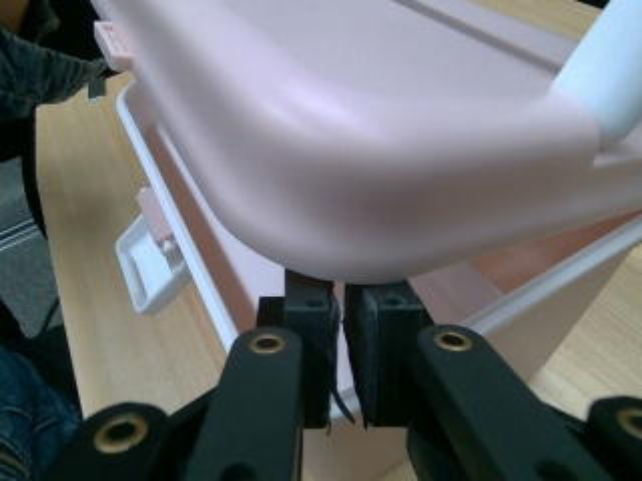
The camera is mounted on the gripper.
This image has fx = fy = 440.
* **Euclidean distance the spot at (364, 459) to the lid located at (374, 129):** 6.1 inches
* **the lid located at (374, 129) camera depth:** 2.7 inches
* **est. distance the spot at (342, 153) to the spot at (161, 93):** 2.7 inches
* **the spot at (151, 35) / the spot at (424, 207) distance:** 3.6 inches
* **camera distance the spot at (364, 459) minus the spot at (161, 93):** 2.6 inches
* **range to the spot at (404, 365):** 3.0 inches
* **the spot at (410, 309) depth value:** 2.9 inches
